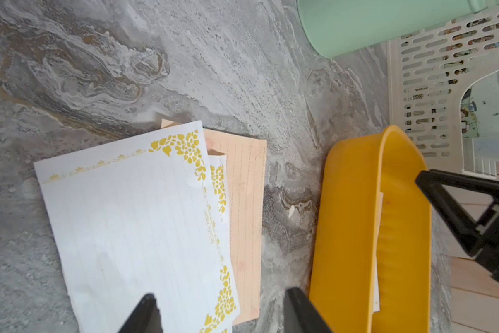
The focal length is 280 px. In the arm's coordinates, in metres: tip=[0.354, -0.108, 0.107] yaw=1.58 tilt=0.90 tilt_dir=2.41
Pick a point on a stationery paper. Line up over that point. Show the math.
Stationery paper: at (244, 150)
Where the gripper would land: (127, 255)
Error right in the picture ≈ 0.097 m
Error up in the picture ≈ 0.064 m
Picture right, in the arm's axes = (cos(yaw), sin(yaw)) = (cos(1.58), sin(1.58)) = (-0.009, 1.000)
Picture up, in the arm's axes = (-sin(yaw), cos(yaw)) = (-1.000, -0.009)
Move = error right · picture right + error up · picture up = 0.097 · (-0.009, 1.000) + 0.064 · (-1.000, -0.009) = (-0.065, 0.096) m
Goal = tip + move = (0.354, -0.108) + (-0.065, 0.096) = (0.289, -0.012) m
Length of the move = √((-0.065)² + 0.096²) = 0.116 m
Already lined up (within 0.02 m)? 0.116 ≥ 0.02, so no
